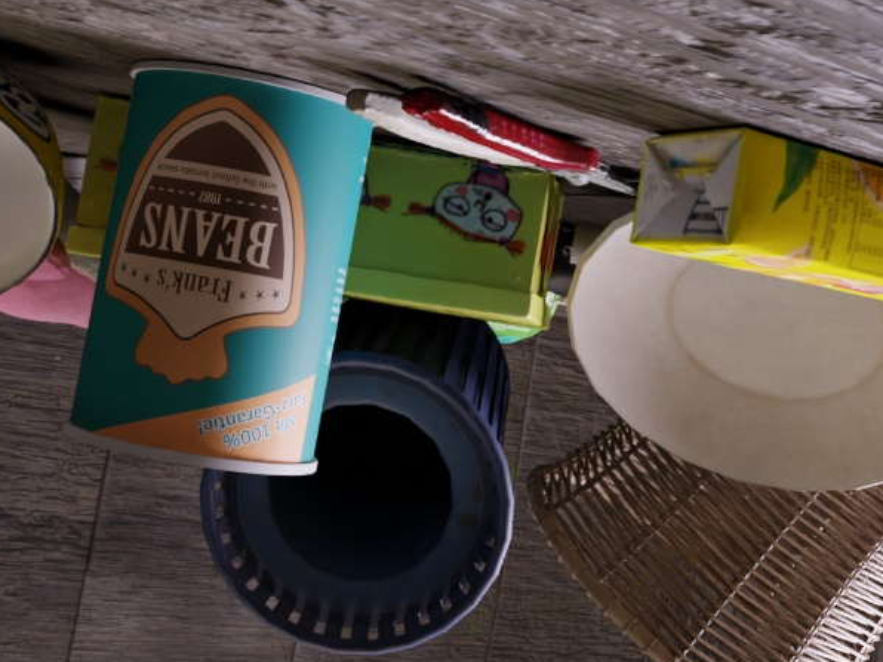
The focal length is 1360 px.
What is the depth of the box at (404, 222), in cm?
66.3
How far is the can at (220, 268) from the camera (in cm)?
54.0
